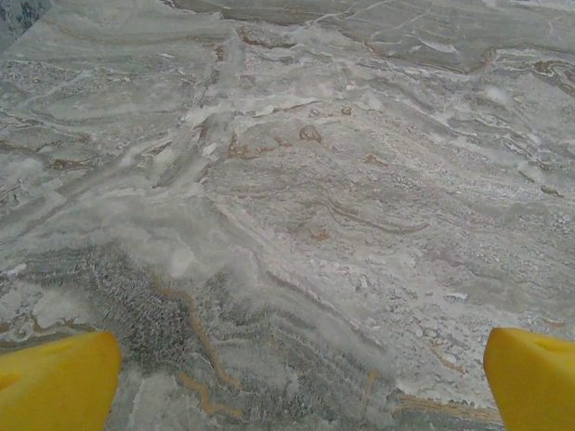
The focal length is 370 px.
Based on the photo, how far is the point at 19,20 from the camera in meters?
0.356

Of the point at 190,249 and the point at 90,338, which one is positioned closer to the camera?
the point at 90,338

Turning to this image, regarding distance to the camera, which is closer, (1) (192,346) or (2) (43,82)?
(1) (192,346)

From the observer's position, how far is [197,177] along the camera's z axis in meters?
0.201

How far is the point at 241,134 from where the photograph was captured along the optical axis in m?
0.223

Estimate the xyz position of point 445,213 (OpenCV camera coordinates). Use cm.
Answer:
(8.2, -0.1, 18.7)

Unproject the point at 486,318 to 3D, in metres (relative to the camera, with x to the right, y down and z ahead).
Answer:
(0.085, 0.044, 0.153)

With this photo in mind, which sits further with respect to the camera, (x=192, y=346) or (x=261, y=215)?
(x=261, y=215)

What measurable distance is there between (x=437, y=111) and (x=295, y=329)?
17.6 centimetres

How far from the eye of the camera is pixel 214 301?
15.7 cm

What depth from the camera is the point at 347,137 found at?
0.222 metres

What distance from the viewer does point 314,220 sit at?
0.603 feet

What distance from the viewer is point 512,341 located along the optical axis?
0.081m

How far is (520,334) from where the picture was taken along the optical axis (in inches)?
3.22

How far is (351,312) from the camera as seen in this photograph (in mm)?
154

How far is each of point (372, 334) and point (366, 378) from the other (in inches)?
0.69

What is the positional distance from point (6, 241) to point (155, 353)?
9.7 centimetres

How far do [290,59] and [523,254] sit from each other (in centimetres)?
20.5

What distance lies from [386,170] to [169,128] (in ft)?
0.438

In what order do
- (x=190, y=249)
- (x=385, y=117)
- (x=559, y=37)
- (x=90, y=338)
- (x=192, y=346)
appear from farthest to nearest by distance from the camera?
(x=559, y=37)
(x=385, y=117)
(x=190, y=249)
(x=192, y=346)
(x=90, y=338)

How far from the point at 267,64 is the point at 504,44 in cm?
19.9

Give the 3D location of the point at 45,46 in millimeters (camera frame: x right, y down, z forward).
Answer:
(-187, -130, 282)

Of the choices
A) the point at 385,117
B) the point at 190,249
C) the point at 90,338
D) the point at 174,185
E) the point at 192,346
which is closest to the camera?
the point at 90,338
